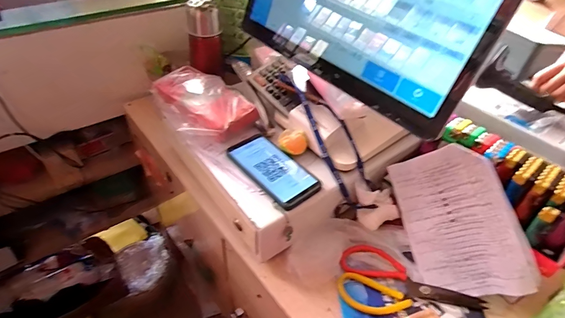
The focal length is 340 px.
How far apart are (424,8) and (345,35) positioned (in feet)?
0.949

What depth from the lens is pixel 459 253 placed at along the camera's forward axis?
1.589 ft

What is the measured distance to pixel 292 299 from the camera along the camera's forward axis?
0.469 meters

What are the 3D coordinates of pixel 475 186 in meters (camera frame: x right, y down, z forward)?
(0.263, 0.038, 0.459)

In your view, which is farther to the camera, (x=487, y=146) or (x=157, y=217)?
(x=157, y=217)

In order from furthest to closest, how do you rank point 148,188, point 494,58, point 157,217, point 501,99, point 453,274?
point 157,217 > point 148,188 > point 501,99 > point 494,58 > point 453,274

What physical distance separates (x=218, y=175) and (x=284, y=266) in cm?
16.6

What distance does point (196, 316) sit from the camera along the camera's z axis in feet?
3.753

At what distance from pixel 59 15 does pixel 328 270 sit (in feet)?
2.209

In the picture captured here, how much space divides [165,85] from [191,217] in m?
0.771

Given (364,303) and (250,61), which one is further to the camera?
(250,61)

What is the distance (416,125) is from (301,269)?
253 mm

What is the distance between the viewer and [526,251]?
42.3 cm

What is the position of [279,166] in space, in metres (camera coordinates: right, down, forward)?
(-0.005, 0.011, 0.511)

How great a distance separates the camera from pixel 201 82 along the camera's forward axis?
0.578 m

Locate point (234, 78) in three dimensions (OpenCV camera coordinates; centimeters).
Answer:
(-10.1, -16.7, 70.1)

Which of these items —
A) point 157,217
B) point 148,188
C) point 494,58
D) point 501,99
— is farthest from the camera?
point 157,217

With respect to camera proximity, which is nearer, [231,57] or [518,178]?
[518,178]

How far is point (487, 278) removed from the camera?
464 millimetres

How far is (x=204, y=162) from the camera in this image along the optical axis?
1.743ft

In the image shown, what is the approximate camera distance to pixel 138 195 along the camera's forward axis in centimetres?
107.0

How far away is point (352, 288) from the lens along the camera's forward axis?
48.0 centimetres

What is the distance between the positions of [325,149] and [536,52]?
47.4cm
